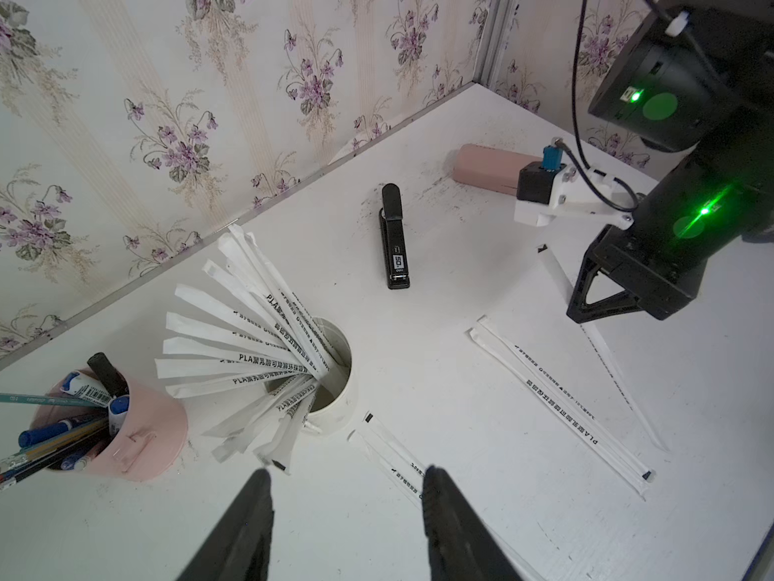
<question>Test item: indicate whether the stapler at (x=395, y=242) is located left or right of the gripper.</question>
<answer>right</answer>
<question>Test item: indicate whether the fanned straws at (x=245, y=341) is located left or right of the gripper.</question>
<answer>left</answer>
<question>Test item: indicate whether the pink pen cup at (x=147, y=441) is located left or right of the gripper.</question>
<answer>left</answer>
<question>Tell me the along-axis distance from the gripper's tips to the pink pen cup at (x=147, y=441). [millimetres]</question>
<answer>180</answer>
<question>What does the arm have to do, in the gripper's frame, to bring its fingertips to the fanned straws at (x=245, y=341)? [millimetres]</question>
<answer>99 to the left, 85 down and 192 forward</answer>
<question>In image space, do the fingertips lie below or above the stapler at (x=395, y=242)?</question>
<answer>Below.</answer>
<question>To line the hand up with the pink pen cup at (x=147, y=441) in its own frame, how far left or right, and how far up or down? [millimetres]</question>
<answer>211 to the left and 191 down</answer>
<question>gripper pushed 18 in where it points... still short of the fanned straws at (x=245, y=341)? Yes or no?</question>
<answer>No.</answer>
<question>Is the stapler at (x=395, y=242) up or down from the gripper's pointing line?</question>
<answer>down</answer>
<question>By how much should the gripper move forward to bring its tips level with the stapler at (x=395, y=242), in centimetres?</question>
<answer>40</answer>
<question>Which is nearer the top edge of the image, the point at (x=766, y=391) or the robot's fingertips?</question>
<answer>The point at (x=766, y=391).</answer>
